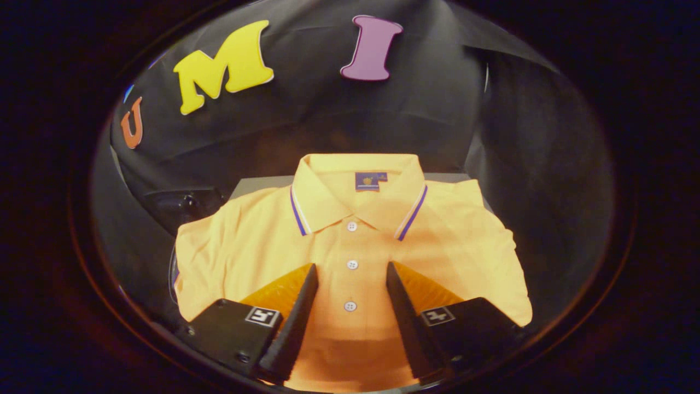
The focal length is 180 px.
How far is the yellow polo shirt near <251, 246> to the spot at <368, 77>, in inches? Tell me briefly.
About 19.2 in, straight-line.
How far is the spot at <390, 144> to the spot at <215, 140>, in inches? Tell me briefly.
About 23.3 in, straight-line.
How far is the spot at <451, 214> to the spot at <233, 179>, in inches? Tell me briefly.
About 28.3 in, straight-line.
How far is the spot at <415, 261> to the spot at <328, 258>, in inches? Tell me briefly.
About 2.7 in, straight-line.
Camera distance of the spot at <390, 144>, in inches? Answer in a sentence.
The camera is 20.4 in from the spot at <390, 144>.
